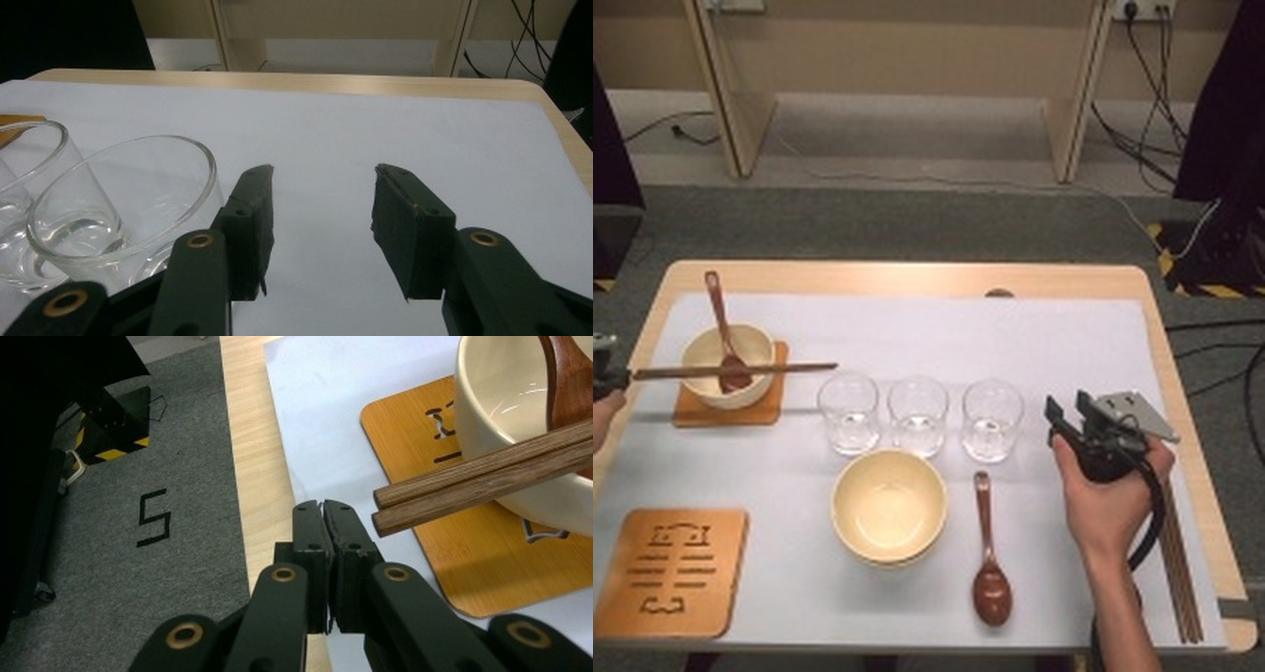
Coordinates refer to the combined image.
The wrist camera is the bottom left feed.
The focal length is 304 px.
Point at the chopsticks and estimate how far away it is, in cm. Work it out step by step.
Pixel: (483, 476)
Edge pixels: (478, 458), (492, 498)
Span in the image = √((492 − 478)² + (498 − 458)²) = 42 px
Real span ≈ 1.2 cm
Depth = focal length × real span ÷ span in the image = 304 × 1.2 ÷ 42 = 8.7 cm
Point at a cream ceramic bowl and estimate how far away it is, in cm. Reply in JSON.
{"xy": [517, 426], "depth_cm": 15.8}
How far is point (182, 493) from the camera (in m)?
1.04
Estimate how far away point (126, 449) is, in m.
1.19
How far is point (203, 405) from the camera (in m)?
1.23
